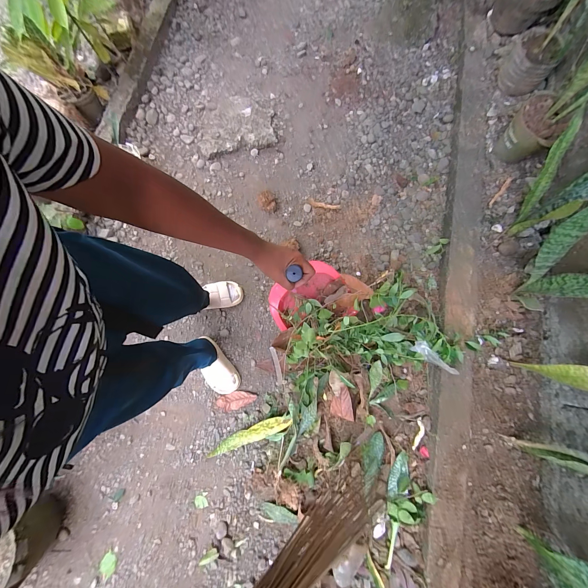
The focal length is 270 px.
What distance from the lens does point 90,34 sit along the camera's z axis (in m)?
1.143

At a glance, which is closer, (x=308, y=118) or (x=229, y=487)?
(x=229, y=487)

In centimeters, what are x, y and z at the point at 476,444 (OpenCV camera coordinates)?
(59.8, 49.3, 87.0)

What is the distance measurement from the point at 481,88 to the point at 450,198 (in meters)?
0.537

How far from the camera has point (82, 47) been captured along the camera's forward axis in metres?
1.229

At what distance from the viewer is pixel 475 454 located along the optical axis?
0.864 m

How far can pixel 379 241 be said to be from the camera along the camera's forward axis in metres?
1.109

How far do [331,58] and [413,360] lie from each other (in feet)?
4.745

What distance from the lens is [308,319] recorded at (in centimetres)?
93.2

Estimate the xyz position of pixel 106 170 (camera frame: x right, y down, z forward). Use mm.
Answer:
(-175, -115, 247)

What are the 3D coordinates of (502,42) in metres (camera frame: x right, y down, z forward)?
(0.908, -1.095, 1.154)

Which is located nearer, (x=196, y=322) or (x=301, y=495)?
(x=301, y=495)

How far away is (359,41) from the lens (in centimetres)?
129.7

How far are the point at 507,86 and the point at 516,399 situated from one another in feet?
4.070

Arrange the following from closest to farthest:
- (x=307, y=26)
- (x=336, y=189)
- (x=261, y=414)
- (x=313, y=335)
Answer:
(x=313, y=335)
(x=261, y=414)
(x=336, y=189)
(x=307, y=26)

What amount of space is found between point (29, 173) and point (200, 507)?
1111 millimetres

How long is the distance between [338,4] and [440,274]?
1467 millimetres

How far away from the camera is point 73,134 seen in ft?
0.679

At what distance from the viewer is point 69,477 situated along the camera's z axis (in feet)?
3.049

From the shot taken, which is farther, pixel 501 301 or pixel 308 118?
pixel 308 118

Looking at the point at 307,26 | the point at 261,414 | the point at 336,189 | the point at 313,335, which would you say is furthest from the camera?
the point at 307,26

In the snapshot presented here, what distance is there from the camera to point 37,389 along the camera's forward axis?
0.203 m

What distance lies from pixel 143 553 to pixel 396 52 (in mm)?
2316
